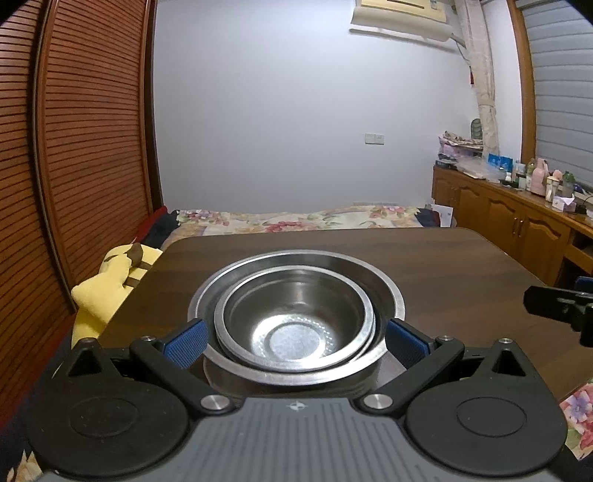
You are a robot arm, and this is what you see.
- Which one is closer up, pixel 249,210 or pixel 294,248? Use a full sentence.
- Between pixel 249,210 and pixel 294,248, the one that comes first in depth is pixel 294,248.
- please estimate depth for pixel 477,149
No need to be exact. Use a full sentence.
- The distance from the camera to pixel 477,149 comes out to 6 feet.
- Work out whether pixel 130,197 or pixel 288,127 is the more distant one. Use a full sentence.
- Between pixel 288,127 and pixel 130,197, the one that lies farther from the camera is pixel 288,127.
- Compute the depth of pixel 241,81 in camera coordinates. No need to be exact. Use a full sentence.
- The distance between the lens and pixel 241,81 is 6 feet.
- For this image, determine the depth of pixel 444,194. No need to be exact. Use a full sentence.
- The depth at pixel 444,194 is 7 feet.
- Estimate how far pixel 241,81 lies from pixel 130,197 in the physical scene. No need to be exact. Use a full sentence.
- Pixel 130,197 and pixel 241,81 are 5 feet apart.
